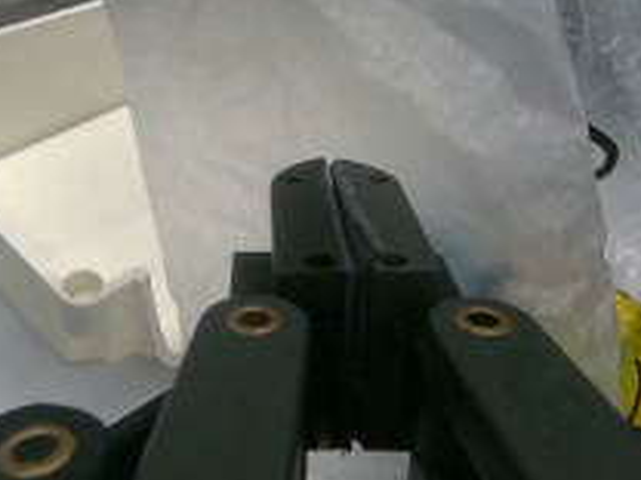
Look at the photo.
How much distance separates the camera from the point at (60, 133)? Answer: approx. 17.4 inches
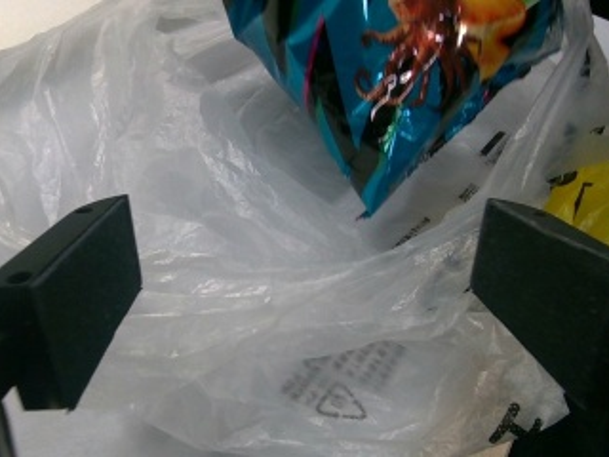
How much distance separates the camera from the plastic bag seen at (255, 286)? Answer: approx. 6.6 inches
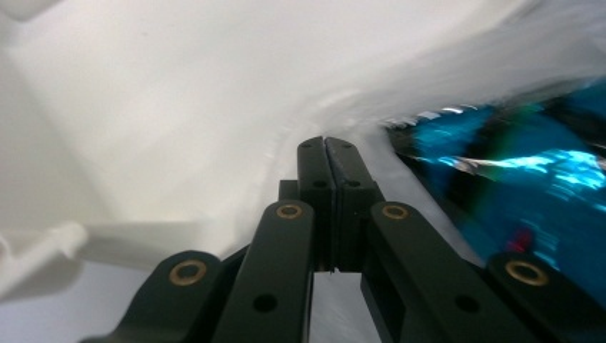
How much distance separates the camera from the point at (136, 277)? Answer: approx. 6.0 inches
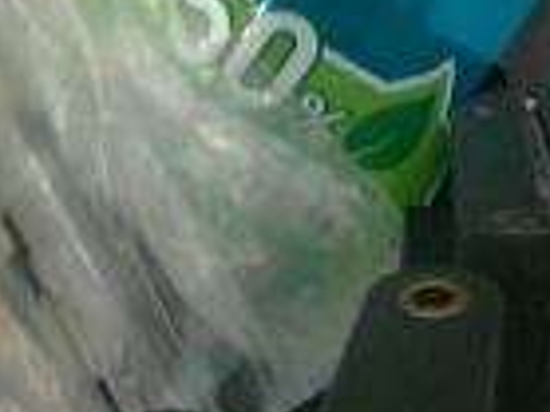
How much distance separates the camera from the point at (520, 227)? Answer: approx. 3.2 inches
